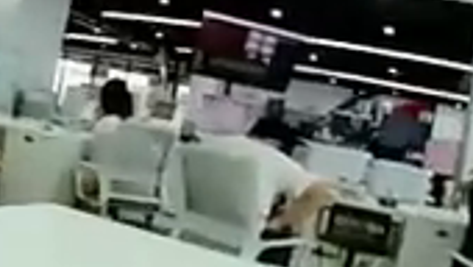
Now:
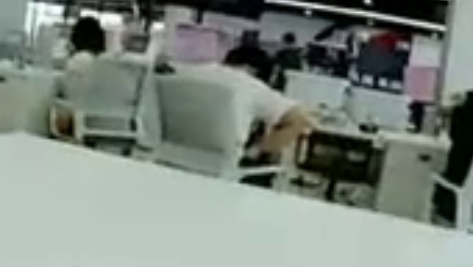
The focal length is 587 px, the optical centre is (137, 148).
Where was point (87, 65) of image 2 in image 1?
[114, 129]
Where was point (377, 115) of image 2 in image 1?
[397, 189]
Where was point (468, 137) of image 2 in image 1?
out of view
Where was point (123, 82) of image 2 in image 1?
[149, 147]
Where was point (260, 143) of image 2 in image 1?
[281, 215]
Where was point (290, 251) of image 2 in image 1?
out of view
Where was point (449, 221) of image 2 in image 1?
out of view
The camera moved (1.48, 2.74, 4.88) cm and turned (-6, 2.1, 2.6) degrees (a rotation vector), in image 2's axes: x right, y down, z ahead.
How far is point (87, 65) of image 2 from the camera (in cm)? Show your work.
In image 1: (114, 129)
Lens distortion: small
With the camera's turn undone = (114, 129) rotated by (6, -2.1, -2.6) degrees = (90, 69)
Parallax in y = 69 − 65 = 4 px, too small to triangulate
Estimated depth ≈ 376.9 cm
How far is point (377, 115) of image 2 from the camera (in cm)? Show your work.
In image 1: (397, 189)
Lens distortion: too large to triangulate
Estimated depth ≈ 354.6 cm
